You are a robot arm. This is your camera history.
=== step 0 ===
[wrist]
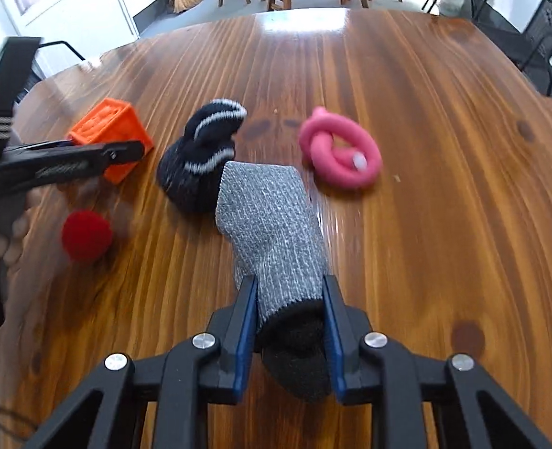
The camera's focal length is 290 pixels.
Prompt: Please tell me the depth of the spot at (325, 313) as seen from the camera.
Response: 99 mm

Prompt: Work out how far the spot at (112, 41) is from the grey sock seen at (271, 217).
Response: 2968 mm

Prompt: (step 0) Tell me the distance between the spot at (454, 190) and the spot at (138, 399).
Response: 238 mm

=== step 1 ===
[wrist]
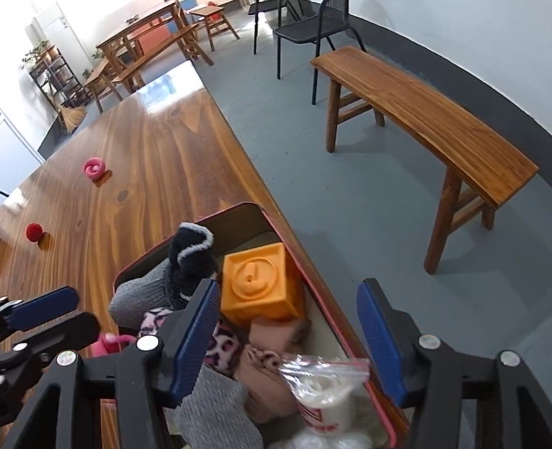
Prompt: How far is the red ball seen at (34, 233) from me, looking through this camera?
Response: 465 mm

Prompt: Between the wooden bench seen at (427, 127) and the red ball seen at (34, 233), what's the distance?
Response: 1041 mm

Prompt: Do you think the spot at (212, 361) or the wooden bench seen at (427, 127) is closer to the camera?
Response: The spot at (212, 361)

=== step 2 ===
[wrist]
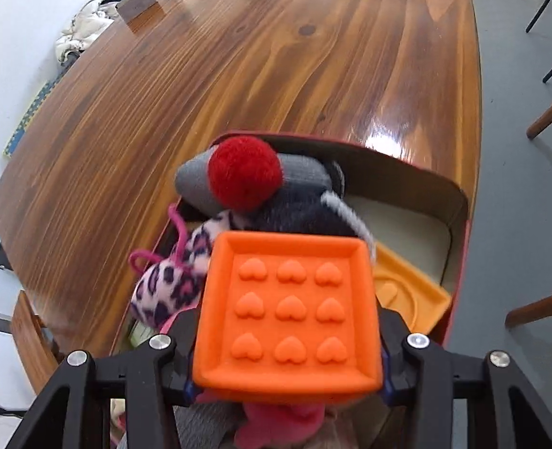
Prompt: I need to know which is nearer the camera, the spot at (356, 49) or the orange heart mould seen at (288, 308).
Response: The orange heart mould seen at (288, 308)

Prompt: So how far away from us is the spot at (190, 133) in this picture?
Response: 308 mm

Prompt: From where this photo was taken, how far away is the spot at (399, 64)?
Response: 245 mm

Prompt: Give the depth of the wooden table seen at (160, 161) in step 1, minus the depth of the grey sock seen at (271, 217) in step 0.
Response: 347 mm

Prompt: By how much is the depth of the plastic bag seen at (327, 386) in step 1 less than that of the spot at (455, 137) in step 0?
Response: 63 mm

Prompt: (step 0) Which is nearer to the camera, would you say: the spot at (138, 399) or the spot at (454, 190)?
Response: The spot at (138, 399)

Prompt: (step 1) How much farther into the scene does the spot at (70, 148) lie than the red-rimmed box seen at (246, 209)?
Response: 421 mm

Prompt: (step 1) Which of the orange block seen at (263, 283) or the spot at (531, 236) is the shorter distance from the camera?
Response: The orange block seen at (263, 283)

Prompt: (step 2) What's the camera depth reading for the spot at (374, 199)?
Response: 202 mm

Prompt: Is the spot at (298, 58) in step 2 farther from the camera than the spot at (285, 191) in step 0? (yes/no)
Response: Yes

